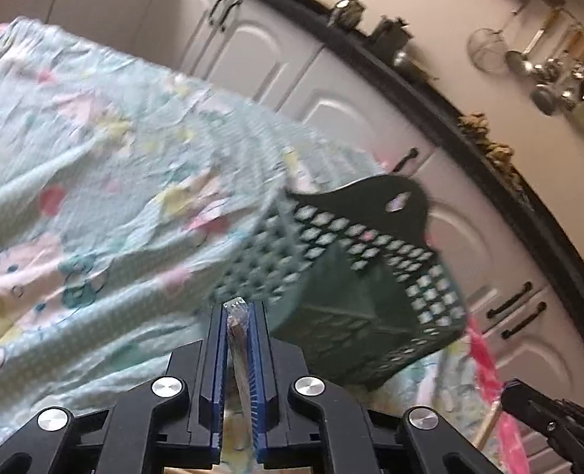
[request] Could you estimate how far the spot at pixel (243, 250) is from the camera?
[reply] Roughly 23.0cm from the viewpoint.
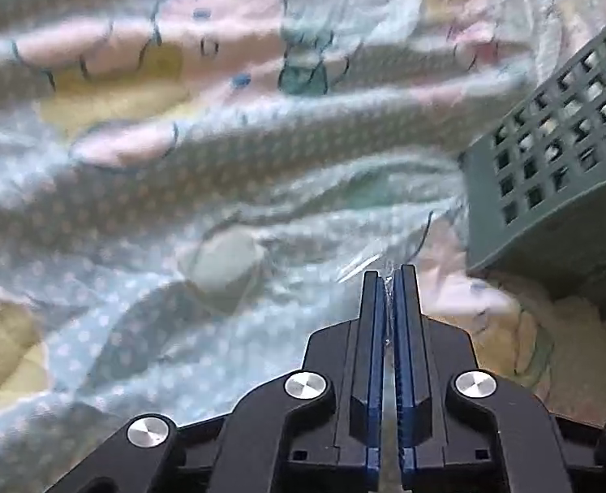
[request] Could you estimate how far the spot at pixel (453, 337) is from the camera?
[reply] Roughly 9.7cm from the viewpoint.
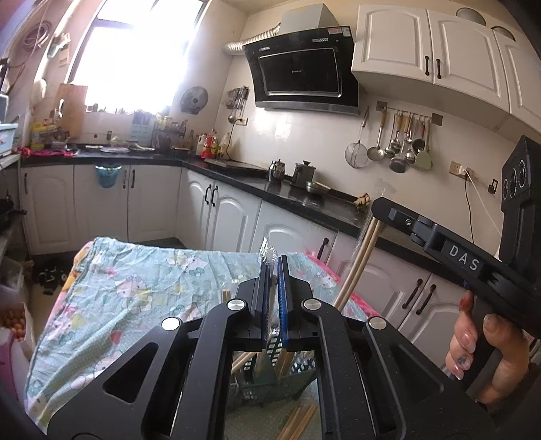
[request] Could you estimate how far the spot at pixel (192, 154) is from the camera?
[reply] Roughly 177.2cm from the viewpoint.
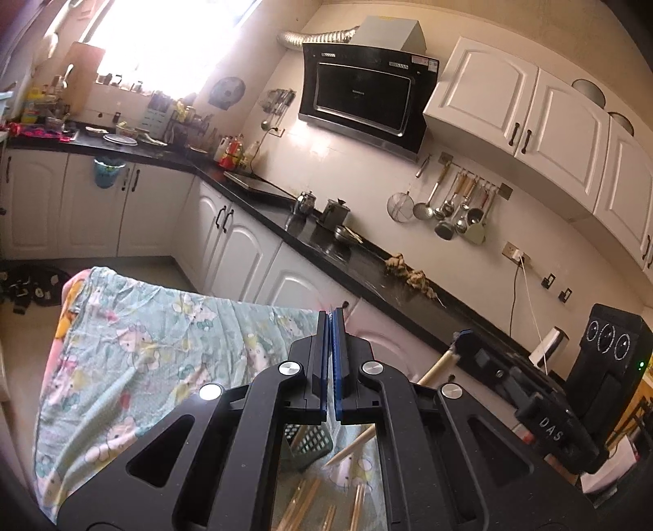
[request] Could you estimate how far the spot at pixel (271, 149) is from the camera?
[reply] Roughly 175.2cm from the viewpoint.
